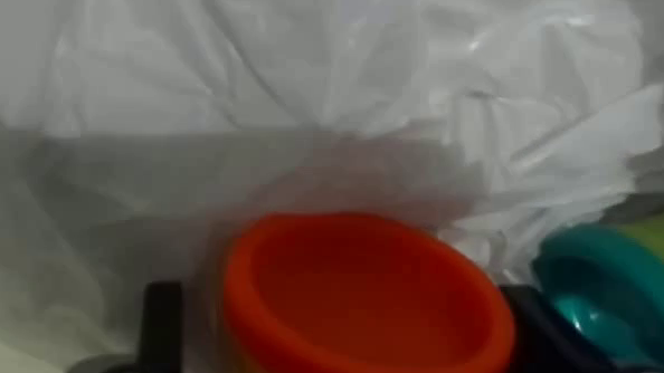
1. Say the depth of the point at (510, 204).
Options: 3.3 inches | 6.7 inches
6.7 inches
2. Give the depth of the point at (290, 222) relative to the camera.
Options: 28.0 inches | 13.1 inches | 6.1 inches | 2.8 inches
6.1 inches
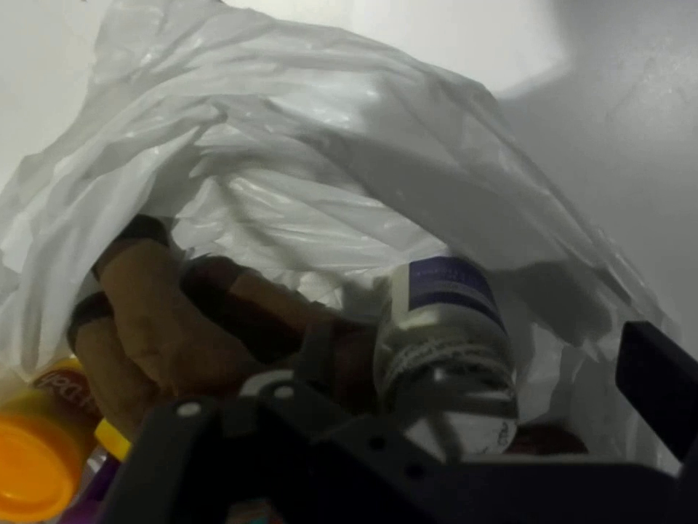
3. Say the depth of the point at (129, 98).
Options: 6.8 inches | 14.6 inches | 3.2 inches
6.8 inches
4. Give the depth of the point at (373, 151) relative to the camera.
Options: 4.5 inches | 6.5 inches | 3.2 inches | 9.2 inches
6.5 inches
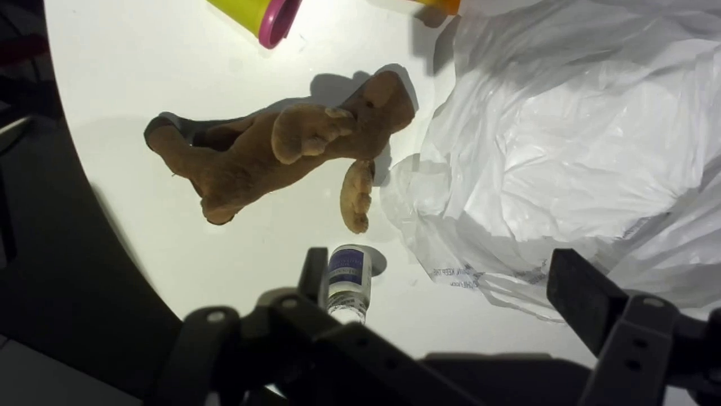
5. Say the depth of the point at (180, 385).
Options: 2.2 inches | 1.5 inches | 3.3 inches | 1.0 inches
3.3 inches
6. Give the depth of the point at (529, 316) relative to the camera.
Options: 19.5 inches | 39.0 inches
19.5 inches
